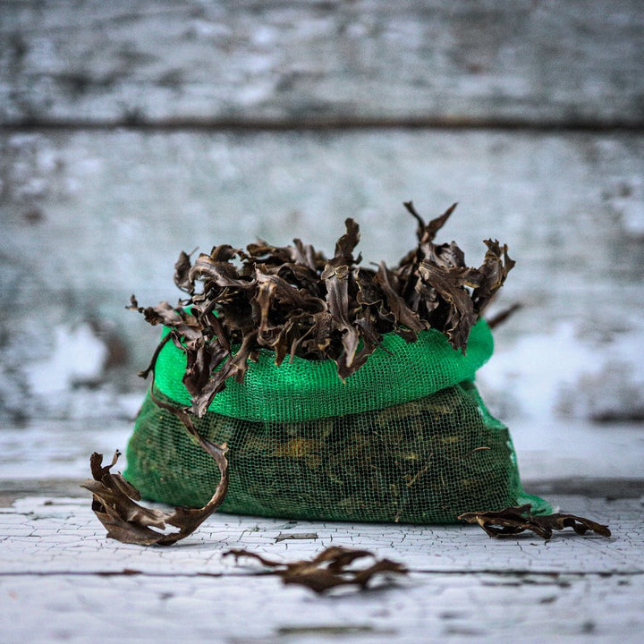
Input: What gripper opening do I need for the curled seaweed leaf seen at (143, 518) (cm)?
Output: 4.1 centimetres.
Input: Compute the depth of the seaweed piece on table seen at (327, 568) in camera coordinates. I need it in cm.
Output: 29.5 centimetres.
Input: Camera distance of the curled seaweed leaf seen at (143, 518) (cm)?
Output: 33.3 centimetres.
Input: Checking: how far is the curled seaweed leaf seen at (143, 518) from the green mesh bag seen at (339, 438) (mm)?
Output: 70 millimetres.
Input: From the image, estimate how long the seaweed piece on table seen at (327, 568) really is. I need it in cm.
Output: 5.2 centimetres.
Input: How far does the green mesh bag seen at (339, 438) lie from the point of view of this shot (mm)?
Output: 350 millimetres.
